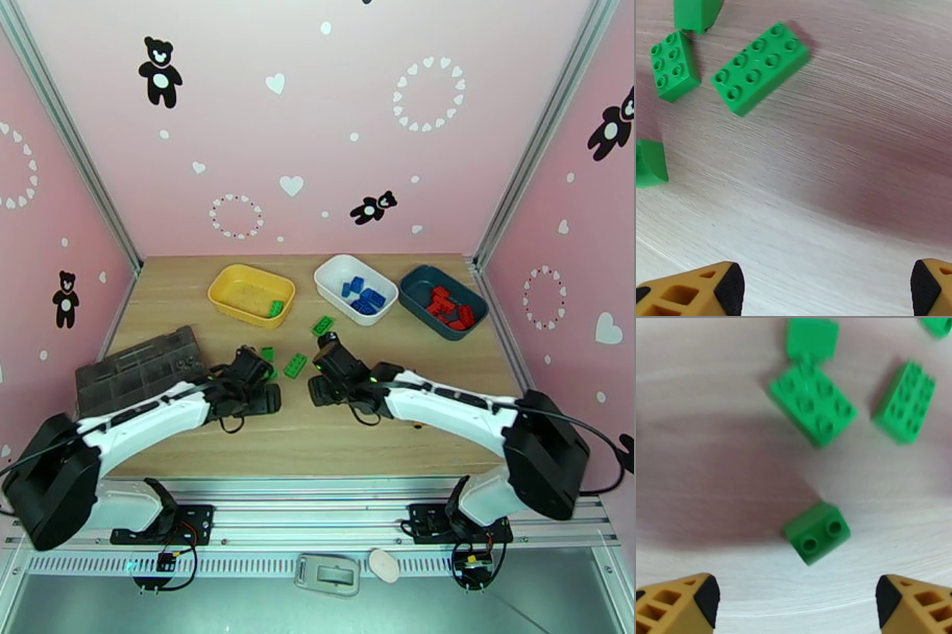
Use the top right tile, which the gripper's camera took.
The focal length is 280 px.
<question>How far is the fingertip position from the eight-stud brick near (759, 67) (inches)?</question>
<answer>5.2 inches</answer>
